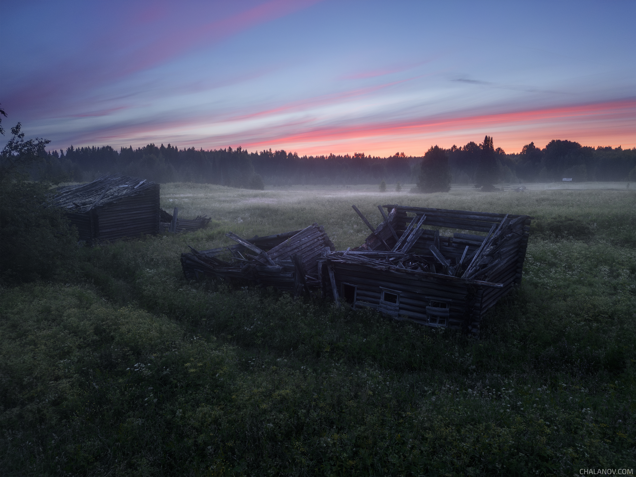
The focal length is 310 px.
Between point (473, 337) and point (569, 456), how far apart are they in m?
4.28

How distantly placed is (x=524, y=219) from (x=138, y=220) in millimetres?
23191

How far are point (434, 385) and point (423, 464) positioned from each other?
238cm

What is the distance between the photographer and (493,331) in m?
9.24

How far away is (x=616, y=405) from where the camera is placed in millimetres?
5887

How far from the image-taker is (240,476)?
479cm

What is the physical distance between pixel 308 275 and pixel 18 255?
38.1 feet

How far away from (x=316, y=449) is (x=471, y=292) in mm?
5956

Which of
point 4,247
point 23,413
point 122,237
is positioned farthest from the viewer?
point 122,237

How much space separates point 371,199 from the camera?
3988 centimetres

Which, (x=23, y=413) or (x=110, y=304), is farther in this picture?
(x=110, y=304)

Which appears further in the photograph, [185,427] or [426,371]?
[426,371]

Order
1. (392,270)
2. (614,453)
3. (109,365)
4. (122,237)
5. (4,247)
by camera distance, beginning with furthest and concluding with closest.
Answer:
(122,237)
(4,247)
(392,270)
(109,365)
(614,453)

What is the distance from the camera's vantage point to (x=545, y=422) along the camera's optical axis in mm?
5316

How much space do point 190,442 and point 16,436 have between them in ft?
10.3

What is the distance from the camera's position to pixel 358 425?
5629 mm

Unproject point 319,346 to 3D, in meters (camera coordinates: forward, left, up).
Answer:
(8.72, -0.05, -3.02)

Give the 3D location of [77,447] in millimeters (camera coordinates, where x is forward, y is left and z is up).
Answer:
(5281, 4060, -3528)

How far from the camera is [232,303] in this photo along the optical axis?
11.2 metres

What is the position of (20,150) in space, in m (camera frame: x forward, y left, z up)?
(13.30, 12.65, 3.72)

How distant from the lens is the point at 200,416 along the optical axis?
5836 mm

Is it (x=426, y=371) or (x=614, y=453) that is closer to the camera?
(x=614, y=453)

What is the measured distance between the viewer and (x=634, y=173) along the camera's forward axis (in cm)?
6156
